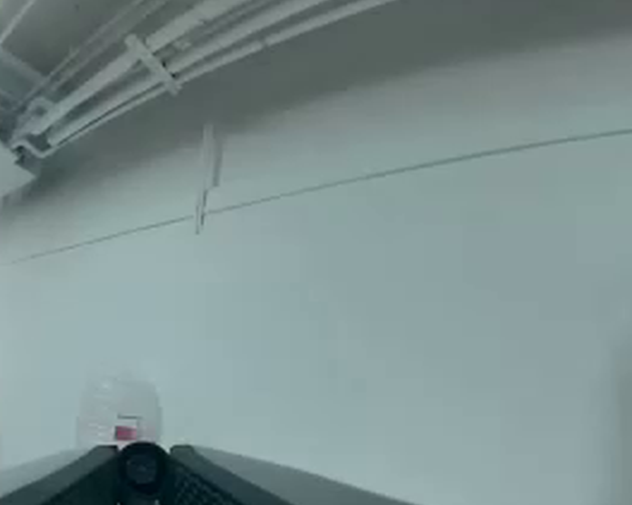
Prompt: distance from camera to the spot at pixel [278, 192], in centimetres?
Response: 153.4 centimetres

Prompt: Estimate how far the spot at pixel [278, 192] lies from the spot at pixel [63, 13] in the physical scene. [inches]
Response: 79.0 inches

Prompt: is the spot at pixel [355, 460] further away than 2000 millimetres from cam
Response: nope

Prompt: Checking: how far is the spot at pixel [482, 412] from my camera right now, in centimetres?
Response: 99.0 centimetres

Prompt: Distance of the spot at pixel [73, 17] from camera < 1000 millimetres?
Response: nope

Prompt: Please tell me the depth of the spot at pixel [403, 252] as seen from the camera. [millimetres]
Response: 1257 millimetres

